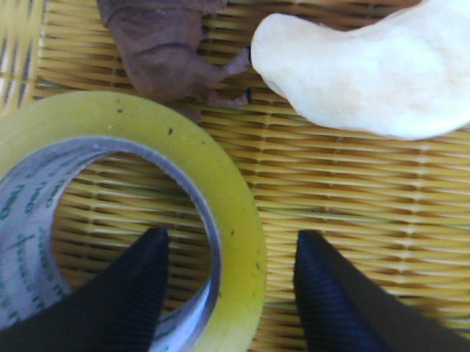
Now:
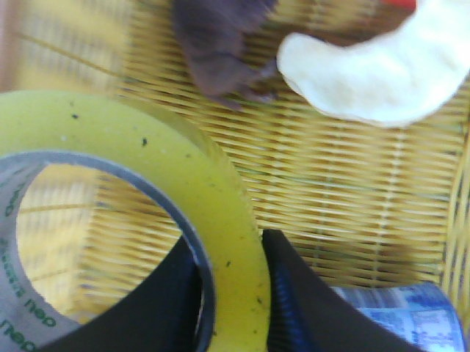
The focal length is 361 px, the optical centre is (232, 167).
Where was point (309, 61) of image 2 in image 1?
[295, 50]
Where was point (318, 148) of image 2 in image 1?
[311, 168]
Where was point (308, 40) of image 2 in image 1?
[294, 22]
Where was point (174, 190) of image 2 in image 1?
moved
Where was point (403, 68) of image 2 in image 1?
[434, 57]
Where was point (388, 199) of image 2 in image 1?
[408, 234]
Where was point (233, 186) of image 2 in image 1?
moved
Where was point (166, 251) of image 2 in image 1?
hidden
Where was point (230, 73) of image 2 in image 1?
[184, 71]
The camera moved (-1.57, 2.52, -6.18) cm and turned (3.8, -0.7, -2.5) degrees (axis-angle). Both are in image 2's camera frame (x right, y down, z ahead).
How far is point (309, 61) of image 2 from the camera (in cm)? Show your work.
In image 1: (295, 50)
Lens distortion: small
Without the rotation = (295, 50) rotated by (-3.8, 0.7, 2.5) degrees = (303, 79)
Disparity in y = 79 − 61 = 18 px
Pixels from centre = 79 − 167 = -88 px
Depth = (focal length × move down − pixels from centre × move ahead) ÷ disparity = (361 × 2.52 − (-88) × (-6.18)) ÷ 18 = (909.72 − 543.84) ÷ 18 = 365.88 ÷ 18 = 20.3 cm
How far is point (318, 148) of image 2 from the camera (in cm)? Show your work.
In image 1: (311, 168)
Lens distortion: small
Without the rotation = (311, 168) rotated by (-3.8, 0.7, 2.5) degrees = (315, 196)
Disparity in y = 196 − 148 = 48 px
Pixels from centre = 196 − 167 = 29 px
Depth = (focal length × move down − pixels from centre × move ahead) ÷ disparity = (361 × 2.52 − 29 × (-6.18)) ÷ 48 = (909.72 − (-179.22)) ÷ 48 = 1088.94 ÷ 48 = 22.7 cm
